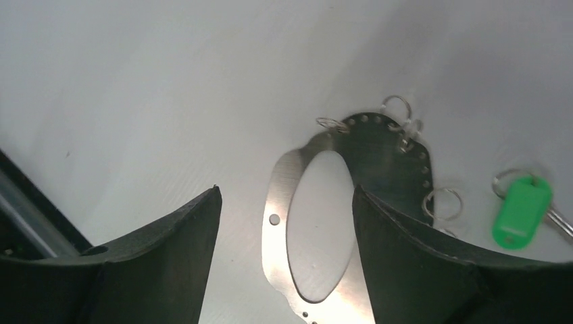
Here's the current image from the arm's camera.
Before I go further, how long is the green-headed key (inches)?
1.9
